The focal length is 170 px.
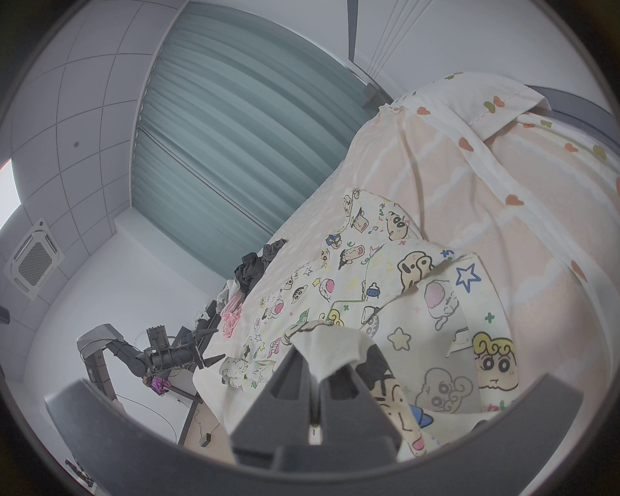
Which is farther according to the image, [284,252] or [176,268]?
[176,268]

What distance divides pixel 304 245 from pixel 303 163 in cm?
114.4

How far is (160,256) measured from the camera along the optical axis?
85.78 inches

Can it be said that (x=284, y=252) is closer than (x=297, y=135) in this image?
Yes

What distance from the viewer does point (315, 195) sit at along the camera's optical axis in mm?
1153

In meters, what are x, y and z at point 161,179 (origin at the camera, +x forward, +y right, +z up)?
(1.660, -1.966, 0.911)

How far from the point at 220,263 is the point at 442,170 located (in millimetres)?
2898

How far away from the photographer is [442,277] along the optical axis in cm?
13.5

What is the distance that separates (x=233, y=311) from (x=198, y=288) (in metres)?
2.15

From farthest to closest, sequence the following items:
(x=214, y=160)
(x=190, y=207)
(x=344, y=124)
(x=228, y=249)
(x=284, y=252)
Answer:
1. (x=228, y=249)
2. (x=190, y=207)
3. (x=214, y=160)
4. (x=344, y=124)
5. (x=284, y=252)

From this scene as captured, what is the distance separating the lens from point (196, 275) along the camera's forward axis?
2.48 m

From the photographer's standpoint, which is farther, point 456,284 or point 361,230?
point 361,230

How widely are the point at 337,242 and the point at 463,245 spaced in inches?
9.89

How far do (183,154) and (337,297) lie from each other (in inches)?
86.89

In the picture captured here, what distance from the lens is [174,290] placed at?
219.6cm

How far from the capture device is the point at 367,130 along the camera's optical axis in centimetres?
48.4

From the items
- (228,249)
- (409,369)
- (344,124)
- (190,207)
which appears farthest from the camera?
(228,249)

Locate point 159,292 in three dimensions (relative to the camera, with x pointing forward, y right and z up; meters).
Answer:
(2.018, -2.367, -0.696)

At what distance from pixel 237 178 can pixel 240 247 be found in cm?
96.9

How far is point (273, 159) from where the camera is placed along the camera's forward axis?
1.45m

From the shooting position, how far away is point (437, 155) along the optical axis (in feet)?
0.60

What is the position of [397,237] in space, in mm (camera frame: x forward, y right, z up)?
(191, 109, 13)

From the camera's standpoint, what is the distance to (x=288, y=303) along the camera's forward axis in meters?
0.40
